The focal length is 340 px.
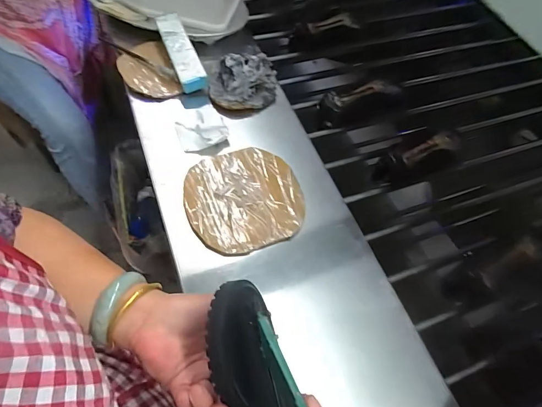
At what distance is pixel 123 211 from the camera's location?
0.79m

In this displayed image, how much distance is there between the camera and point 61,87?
0.85 metres

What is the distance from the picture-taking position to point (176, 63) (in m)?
0.51

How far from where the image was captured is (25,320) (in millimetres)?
190

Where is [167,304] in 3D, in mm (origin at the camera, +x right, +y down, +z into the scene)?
(-94, 91, 296)

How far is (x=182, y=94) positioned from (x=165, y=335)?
1.208ft

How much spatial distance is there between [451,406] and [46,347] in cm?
39.2

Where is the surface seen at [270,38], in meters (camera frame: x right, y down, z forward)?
(-0.003, -0.342, 0.697)

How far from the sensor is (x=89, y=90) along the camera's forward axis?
1.07 meters

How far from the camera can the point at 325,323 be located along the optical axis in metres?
0.42

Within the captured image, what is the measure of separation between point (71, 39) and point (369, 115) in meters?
0.82

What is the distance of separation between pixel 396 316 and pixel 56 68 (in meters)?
0.96

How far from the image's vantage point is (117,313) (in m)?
0.29

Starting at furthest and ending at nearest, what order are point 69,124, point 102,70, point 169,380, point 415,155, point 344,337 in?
1. point 102,70
2. point 69,124
3. point 415,155
4. point 344,337
5. point 169,380

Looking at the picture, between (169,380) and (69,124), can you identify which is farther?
(69,124)

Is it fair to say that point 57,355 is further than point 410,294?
No

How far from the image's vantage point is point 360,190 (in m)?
0.54

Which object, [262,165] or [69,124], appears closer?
[262,165]

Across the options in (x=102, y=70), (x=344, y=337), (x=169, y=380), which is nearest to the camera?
(x=169, y=380)

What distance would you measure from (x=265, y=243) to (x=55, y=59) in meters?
0.83

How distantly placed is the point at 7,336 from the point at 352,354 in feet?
1.14

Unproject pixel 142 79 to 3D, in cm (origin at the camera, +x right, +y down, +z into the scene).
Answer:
(-20.6, -19.8, 51.9)

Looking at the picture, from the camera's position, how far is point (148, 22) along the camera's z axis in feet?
1.92
